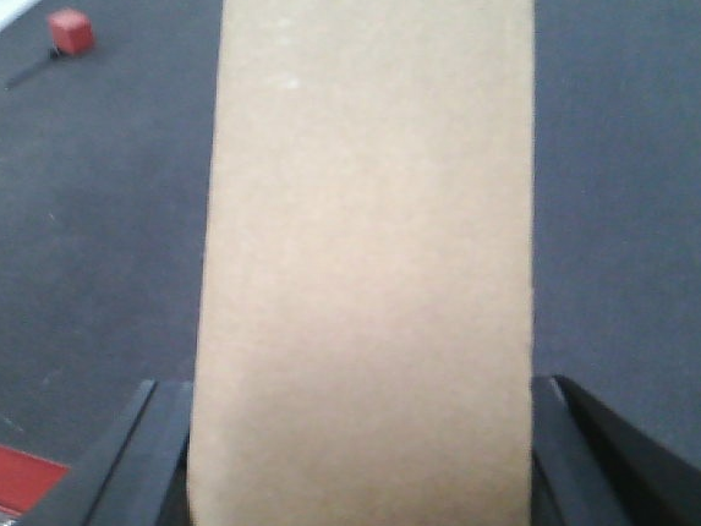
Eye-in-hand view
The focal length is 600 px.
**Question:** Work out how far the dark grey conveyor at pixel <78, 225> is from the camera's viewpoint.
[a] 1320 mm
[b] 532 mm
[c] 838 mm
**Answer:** b

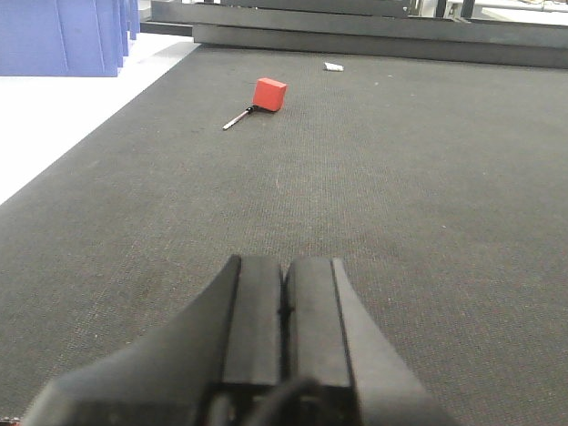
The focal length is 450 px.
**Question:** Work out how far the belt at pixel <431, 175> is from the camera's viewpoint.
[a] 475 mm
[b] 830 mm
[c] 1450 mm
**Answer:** a

